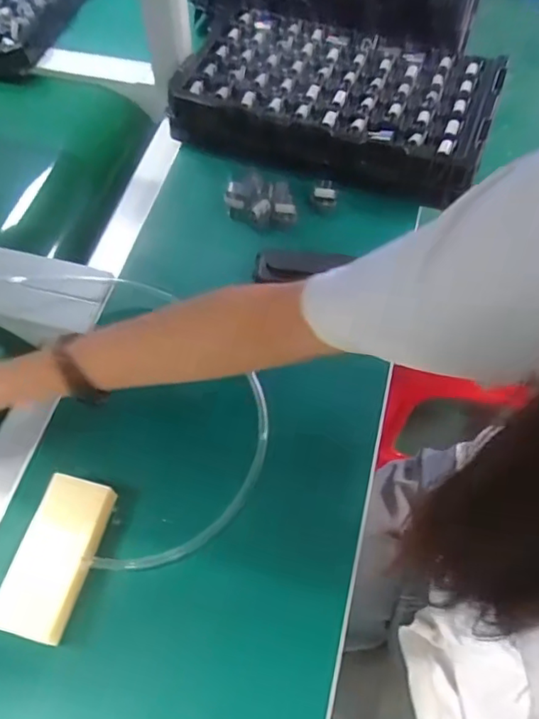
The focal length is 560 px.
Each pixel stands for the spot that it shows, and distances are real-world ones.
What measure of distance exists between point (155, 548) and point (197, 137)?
0.483 metres

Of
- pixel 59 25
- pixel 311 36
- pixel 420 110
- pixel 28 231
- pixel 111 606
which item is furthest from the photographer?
pixel 28 231

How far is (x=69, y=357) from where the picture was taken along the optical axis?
420mm

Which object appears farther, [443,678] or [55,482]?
[443,678]

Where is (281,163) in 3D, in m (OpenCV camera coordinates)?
(0.014, -0.232, 0.678)

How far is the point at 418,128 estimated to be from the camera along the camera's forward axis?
64.7 cm

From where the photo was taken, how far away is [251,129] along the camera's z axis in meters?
0.661

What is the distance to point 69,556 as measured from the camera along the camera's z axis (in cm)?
43.1

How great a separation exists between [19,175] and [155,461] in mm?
668

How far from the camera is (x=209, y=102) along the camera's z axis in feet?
2.167

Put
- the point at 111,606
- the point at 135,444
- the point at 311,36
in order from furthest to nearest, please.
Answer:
the point at 311,36 > the point at 135,444 > the point at 111,606

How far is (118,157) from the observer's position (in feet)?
2.881

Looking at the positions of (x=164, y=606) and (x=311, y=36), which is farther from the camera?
(x=311, y=36)

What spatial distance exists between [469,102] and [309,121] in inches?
7.70

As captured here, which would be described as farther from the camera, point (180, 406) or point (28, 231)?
point (28, 231)

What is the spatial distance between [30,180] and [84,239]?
13.7 cm

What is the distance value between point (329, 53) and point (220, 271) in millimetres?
313

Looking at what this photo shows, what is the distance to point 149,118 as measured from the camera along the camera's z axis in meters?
0.798

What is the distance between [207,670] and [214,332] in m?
0.279

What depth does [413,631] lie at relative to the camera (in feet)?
1.694

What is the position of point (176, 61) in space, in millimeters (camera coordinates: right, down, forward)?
(-117, -372, 716)

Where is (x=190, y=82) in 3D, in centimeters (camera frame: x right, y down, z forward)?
(-9.3, -32.7, 67.4)

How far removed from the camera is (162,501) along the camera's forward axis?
476 mm
